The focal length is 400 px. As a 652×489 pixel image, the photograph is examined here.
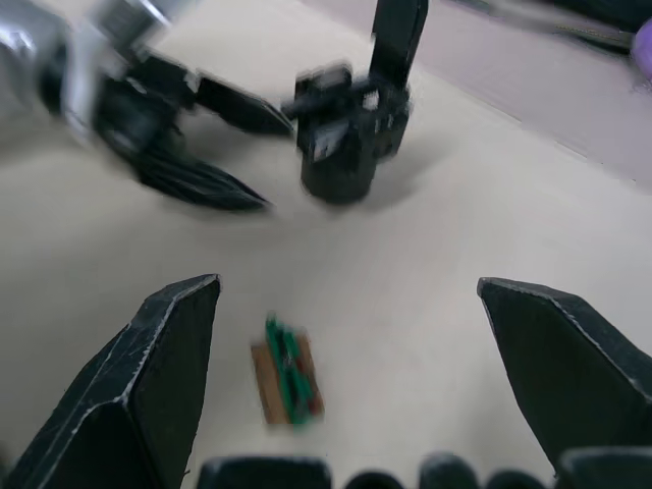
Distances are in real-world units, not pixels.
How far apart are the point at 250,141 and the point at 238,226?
0.241 ft

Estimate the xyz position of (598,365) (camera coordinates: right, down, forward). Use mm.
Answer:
(43, 20, 64)

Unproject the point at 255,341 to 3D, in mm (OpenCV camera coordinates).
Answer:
(-33, 47, 186)

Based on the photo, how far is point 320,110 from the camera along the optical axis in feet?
0.690

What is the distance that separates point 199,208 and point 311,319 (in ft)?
0.307

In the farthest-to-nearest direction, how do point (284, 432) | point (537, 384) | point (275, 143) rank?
point (275, 143), point (284, 432), point (537, 384)

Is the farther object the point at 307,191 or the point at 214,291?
the point at 307,191

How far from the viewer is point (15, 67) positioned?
0.202 metres

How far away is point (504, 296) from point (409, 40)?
0.494 feet

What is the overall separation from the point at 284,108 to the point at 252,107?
6.3 cm

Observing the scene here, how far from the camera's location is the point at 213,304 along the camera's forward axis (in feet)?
0.320

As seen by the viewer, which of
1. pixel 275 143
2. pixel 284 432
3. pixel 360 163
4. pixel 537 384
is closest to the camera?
pixel 537 384

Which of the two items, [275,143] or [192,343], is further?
[275,143]

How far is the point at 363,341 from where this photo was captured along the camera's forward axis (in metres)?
0.190

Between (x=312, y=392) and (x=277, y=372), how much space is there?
0.017 m

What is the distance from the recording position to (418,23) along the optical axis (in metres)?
0.188

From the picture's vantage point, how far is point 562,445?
2.89 inches

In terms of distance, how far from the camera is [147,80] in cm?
23.0

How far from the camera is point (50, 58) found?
0.204m

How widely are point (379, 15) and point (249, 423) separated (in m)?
0.198

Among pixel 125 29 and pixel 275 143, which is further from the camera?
pixel 275 143

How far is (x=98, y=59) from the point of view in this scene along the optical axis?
7.86 inches

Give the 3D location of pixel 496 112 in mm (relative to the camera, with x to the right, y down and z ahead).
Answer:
(136, -103, 324)
